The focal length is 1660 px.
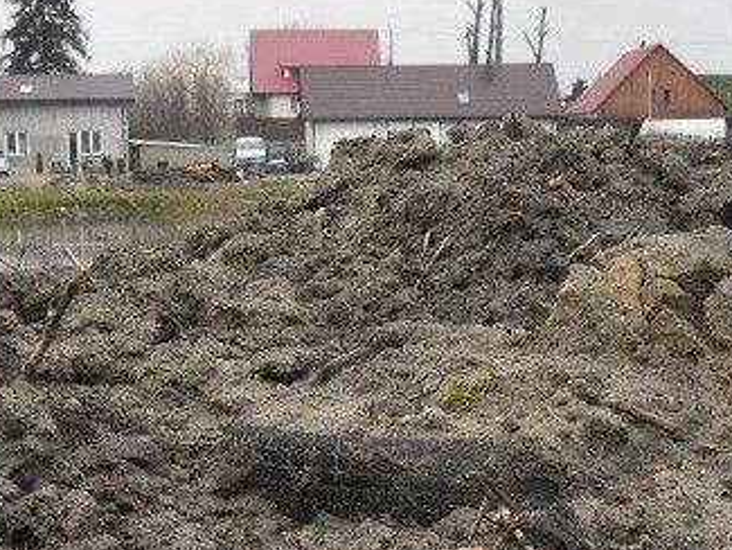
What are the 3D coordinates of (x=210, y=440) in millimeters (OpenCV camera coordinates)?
(-762, 812, 8159)

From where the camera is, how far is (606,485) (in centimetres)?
700

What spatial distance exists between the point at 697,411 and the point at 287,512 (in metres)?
1.96

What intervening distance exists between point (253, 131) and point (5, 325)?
187 ft

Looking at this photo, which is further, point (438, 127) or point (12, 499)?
point (438, 127)

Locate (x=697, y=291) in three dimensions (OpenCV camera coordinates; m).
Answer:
(1.66, 0.08, 8.34)

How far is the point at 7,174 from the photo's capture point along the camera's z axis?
5109cm

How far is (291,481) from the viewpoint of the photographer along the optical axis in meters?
7.42

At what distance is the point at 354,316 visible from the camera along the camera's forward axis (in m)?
9.95

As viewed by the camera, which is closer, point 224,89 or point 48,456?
point 48,456

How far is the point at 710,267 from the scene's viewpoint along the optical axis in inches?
332

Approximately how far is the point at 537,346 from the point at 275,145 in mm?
48210

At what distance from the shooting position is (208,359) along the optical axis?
30.5 feet

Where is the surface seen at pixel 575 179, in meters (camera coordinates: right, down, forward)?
(1.34, -0.61, 10.64)

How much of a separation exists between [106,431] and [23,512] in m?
1.61

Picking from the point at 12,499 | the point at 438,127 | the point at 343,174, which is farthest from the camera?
the point at 438,127

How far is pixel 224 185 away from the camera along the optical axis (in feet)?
139

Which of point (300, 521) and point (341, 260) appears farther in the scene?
point (341, 260)

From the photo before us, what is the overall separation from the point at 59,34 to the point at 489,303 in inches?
2619

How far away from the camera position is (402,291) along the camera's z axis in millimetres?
10047

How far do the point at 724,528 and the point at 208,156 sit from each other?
50.3 meters

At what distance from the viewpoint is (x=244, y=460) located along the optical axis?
7657 millimetres

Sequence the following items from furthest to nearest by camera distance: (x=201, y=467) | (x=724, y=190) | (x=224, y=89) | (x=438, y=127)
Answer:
1. (x=224, y=89)
2. (x=438, y=127)
3. (x=724, y=190)
4. (x=201, y=467)
